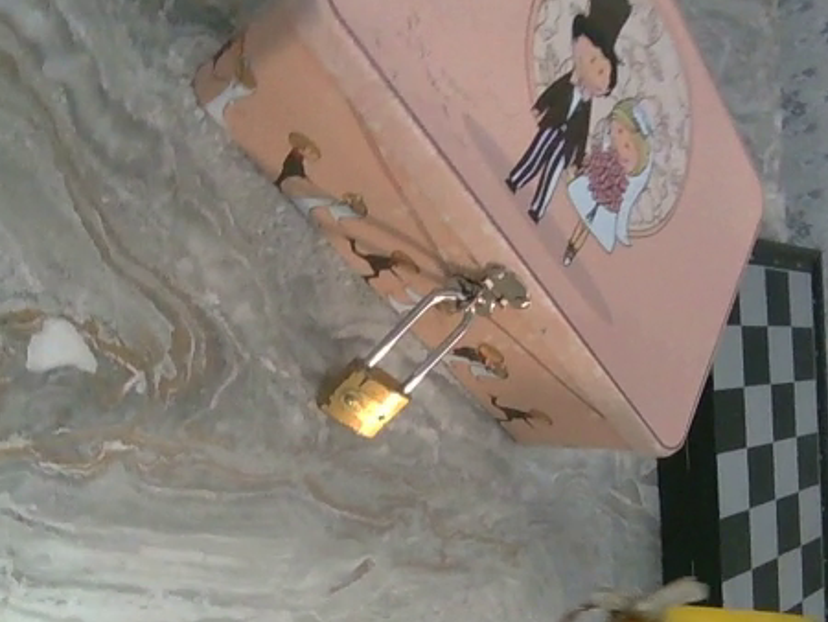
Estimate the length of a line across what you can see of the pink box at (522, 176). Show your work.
Real size ≈ 19.0 cm
Opposite edges: (390, 301), (685, 24)
Size in pixels = sqrt((685 - 390)^2 + (301 - 24)^2) = 405 px
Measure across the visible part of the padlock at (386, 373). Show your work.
Real size ≈ 7.3 cm
Opposite edges: (339, 421), (467, 293)
Size in pixels = sqrt((467 - 339)^2 + (421 - 293)^2) = 181 px
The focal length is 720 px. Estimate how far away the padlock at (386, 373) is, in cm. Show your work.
Depth = focal length * real size / size in pixels = 720 * 7.3 / 181 = 29.0 cm
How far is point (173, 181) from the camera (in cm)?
26.1
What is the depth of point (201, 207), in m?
0.268
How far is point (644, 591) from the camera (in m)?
0.458
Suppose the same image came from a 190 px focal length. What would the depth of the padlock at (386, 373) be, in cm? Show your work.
Depth = focal length * real size / size in pixels = 190 * 7.3 / 181 = 7.7 cm
